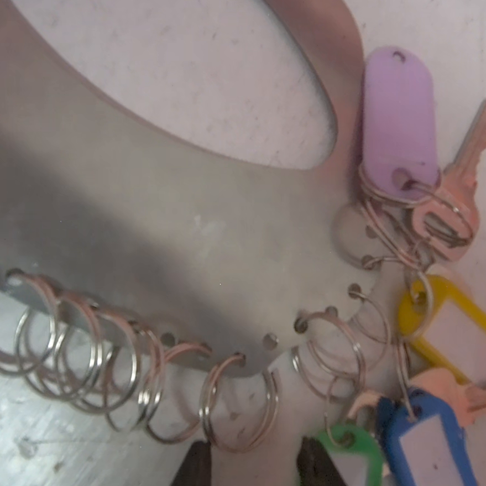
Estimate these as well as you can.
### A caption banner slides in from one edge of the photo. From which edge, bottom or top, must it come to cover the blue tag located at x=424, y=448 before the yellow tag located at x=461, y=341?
bottom

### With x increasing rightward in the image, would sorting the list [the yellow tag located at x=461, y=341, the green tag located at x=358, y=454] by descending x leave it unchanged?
yes

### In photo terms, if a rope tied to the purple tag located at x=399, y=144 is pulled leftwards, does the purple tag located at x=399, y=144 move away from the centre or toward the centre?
toward the centre

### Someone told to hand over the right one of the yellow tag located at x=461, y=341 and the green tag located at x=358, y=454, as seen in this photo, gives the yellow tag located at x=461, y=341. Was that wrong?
no

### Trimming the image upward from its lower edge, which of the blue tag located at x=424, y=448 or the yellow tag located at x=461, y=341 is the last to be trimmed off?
the yellow tag

